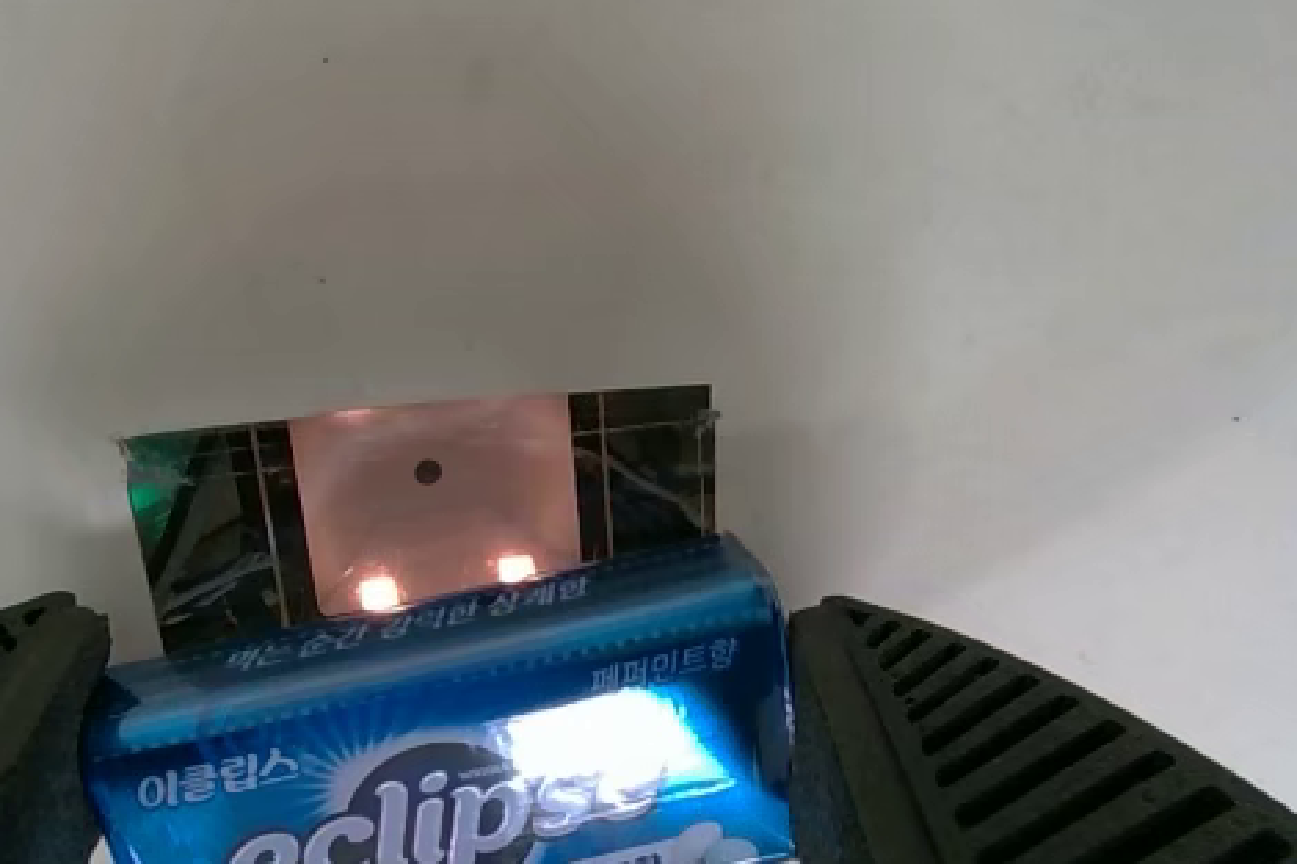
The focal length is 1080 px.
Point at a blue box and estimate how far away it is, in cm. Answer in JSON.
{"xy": [338, 796], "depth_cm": 11.4}
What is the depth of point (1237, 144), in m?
0.12
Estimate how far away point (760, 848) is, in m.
0.12
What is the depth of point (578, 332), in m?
0.12
